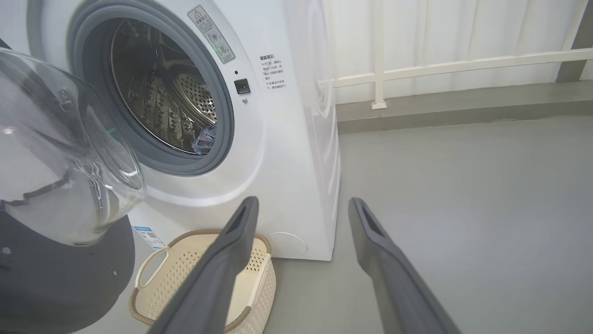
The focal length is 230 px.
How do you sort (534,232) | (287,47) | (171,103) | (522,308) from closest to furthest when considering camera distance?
1. (287,47)
2. (522,308)
3. (534,232)
4. (171,103)

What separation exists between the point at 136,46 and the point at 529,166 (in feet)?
3.838

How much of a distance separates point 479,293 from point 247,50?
59.8 cm

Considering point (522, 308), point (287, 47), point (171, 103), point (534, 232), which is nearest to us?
point (287, 47)

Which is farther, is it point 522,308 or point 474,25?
point 474,25

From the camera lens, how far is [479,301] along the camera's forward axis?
0.411 metres

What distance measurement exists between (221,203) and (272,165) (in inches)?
6.76

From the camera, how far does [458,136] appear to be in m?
0.916

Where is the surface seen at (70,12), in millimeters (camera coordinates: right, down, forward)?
(-351, -244, 332)

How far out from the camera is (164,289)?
510mm

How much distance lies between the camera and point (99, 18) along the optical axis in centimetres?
33.1

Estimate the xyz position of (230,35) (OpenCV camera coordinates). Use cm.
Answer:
(-8.8, -18.4, 31.2)

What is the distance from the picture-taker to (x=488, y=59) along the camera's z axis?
2.960 feet

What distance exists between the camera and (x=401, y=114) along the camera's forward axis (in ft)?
3.418

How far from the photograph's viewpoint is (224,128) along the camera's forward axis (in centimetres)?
40.4

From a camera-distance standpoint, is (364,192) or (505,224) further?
(364,192)

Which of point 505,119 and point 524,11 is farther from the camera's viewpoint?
point 505,119

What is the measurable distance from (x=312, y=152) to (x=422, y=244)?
38.7 centimetres

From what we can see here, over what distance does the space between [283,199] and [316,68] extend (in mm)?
263

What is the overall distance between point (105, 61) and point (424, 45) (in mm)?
1090

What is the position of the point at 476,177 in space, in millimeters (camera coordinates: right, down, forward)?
(570, 33, 687)

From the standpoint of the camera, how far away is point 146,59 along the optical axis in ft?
1.986

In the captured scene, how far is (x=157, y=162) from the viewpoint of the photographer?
0.492 meters
